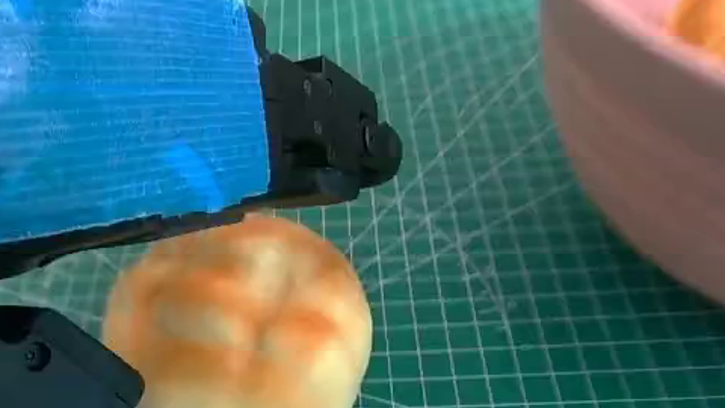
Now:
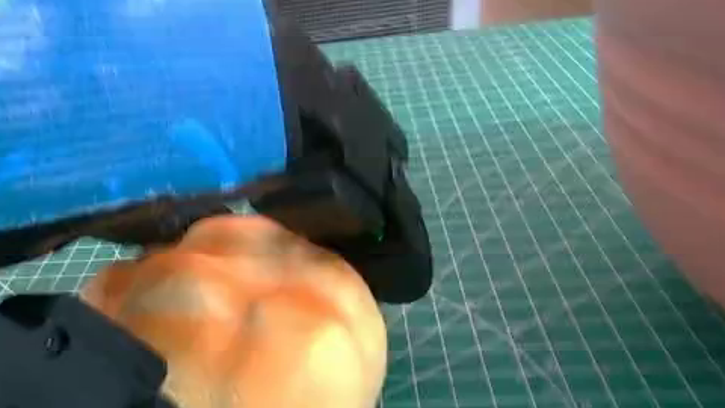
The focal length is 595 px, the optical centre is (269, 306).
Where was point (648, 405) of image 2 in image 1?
[559, 305]
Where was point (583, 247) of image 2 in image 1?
[529, 159]
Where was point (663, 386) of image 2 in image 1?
[574, 288]
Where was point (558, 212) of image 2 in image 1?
[513, 121]
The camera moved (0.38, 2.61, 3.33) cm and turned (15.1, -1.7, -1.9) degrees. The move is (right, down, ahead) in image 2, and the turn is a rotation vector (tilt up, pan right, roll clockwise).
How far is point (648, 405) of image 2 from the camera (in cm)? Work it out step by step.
Same point in image 1: (559, 305)
Lens distortion: small
With the camera's turn undone = (559, 305) rotated by (-15.1, 1.7, 1.9) degrees = (590, 477)
Shift in y = 477 - 405 = 72 px
Pixels from centre = 477 - 306 = 171 px
Depth = (focal length * move down - pixels from centre * move ahead) / shift = (595 * 2.61 - 171 * 3.33) / 72 = (1552.95 - 569.43) / 72 = 983.52 / 72 = 13.7 cm
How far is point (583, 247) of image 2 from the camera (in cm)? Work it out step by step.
Same point in image 1: (529, 159)
Lens distortion: small
With the camera's turn undone = (529, 159) rotated by (-15.1, 1.7, 1.9) degrees = (545, 327)
Shift in y = 327 - 247 = 80 px
Pixels from centre = 327 - 306 = 21 px
Depth = (focal length * move down - pixels from centre * move ahead) / shift = (595 * 2.61 - 21 * 3.33) / 80 = (1552.95 - 69.93) / 80 = 1483.02 / 80 = 18.5 cm
